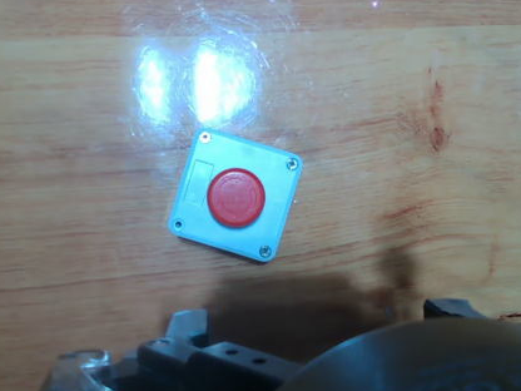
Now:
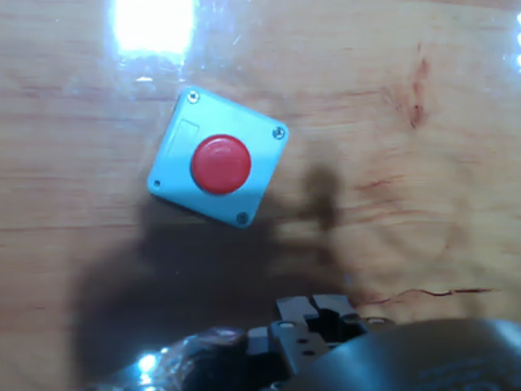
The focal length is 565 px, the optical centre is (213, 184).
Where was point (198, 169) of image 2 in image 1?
[214, 205]
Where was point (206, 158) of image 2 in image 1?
[219, 192]
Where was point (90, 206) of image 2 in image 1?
[122, 257]
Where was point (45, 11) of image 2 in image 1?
[68, 79]
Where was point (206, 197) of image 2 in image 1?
[225, 232]
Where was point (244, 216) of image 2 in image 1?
[267, 249]
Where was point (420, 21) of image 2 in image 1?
[427, 46]
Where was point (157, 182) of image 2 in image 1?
[178, 223]
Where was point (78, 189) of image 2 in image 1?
[109, 242]
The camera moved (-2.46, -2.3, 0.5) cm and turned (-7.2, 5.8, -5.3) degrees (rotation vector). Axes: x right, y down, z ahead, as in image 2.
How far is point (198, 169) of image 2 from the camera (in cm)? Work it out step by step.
In image 1: (214, 205)
Lens distortion: small
Without the rotation = (214, 205) rotated by (7.2, -5.8, 5.3) degrees = (158, 131)
Disparity in x = 158 - 198 = -40 px
Pixels from centre = 158 - 213 = -55 px
Depth = (focal length · move right - pixels from centre · move ahead) / disparity = (565 · (-2.46) - (-55) · 0.5) / (-40) = (-1389.9 - (-27.5)) / (-40) = -1362.4 / (-40) = 34.1 cm
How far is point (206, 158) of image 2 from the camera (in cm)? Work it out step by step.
In image 1: (219, 192)
Lens distortion: small
Without the rotation = (219, 192) rotated by (7.2, -5.8, 5.3) degrees = (164, 119)
Disparity in x = 164 - 206 = -42 px
Pixels from centre = 164 - 213 = -49 px
Depth = (focal length · move right - pixels from centre · move ahead) / disparity = (565 · (-2.46) - (-49) · 0.5) / (-42) = (-1389.9 - (-24.5)) / (-42) = -1365.4 / (-42) = 32.5 cm
